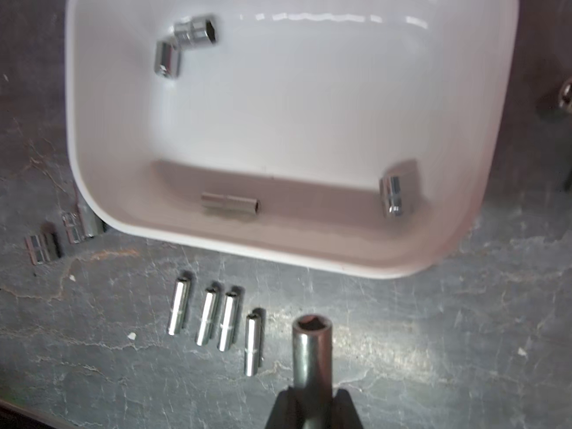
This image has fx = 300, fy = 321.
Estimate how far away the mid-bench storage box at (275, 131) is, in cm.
17.1
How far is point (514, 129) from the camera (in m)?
0.19
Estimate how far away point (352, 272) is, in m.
0.16
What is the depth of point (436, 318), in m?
0.22
